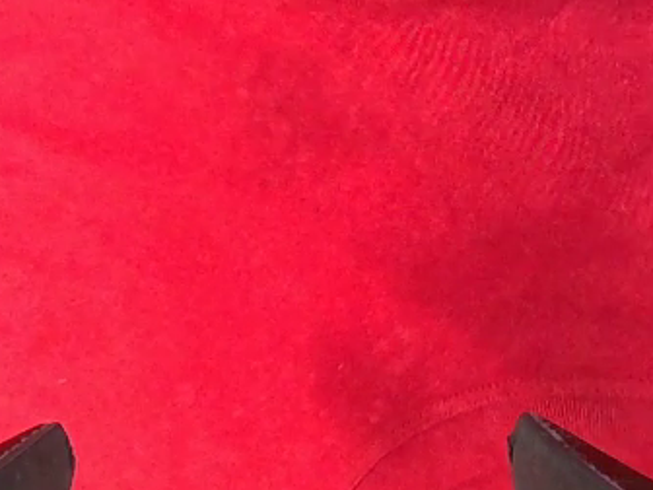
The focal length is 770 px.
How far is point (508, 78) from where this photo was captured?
0.18 meters

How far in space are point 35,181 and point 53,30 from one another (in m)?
0.04

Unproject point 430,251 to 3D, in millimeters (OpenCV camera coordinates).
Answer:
(26, 2, 195)

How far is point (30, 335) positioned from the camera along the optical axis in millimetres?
251

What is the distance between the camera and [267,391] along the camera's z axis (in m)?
0.23

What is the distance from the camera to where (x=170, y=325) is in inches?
9.05

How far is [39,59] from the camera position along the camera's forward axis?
217mm

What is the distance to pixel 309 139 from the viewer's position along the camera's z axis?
197 mm

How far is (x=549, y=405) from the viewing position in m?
0.20

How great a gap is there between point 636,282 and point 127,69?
14.0cm

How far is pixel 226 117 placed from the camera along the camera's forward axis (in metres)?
0.20

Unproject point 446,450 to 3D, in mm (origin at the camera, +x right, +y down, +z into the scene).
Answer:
(33, 57, 210)

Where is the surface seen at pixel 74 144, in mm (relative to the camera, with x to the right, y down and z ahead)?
(-72, -28, 222)

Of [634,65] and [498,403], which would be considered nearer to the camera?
[634,65]

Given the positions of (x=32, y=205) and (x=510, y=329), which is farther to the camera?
(x=32, y=205)

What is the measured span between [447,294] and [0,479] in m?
0.12

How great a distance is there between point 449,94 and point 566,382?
0.08 meters

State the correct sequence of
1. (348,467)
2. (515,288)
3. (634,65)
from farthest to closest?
(348,467) → (515,288) → (634,65)

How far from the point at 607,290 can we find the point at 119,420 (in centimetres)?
15.8

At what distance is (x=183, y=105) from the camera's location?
0.21m

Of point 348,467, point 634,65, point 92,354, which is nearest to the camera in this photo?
point 634,65

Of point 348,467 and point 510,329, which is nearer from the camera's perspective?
point 510,329
